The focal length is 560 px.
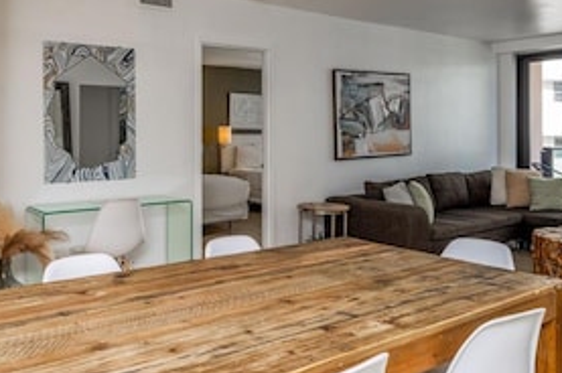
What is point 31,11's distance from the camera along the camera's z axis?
12.1 ft

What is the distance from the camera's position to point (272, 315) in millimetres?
1607

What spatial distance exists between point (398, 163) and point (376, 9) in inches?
76.8

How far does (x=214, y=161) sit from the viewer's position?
343 inches

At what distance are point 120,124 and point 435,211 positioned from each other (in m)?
3.65

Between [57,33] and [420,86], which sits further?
[420,86]

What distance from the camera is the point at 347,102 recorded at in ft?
19.7

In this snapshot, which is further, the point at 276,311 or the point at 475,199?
the point at 475,199

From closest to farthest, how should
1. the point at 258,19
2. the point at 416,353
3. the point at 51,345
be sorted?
1. the point at 51,345
2. the point at 416,353
3. the point at 258,19

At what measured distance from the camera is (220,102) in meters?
8.76

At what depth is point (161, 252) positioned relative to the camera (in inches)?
179

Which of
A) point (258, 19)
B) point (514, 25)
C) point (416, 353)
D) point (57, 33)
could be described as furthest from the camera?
point (514, 25)

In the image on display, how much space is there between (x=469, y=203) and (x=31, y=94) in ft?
16.5

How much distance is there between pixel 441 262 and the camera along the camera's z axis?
2339 millimetres

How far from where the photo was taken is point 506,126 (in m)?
8.03

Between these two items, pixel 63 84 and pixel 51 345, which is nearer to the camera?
pixel 51 345

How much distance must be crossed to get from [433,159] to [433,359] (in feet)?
19.0

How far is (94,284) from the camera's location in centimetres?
185

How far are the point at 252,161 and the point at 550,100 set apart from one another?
4146 millimetres

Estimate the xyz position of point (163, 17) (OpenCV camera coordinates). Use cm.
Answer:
(-98, -141, 443)

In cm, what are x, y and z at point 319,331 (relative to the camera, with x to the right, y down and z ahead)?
(9, 36, 149)

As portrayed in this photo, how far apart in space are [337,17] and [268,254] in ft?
13.3

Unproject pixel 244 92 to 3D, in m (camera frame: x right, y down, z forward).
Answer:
(-0.63, -1.57, 9.03)
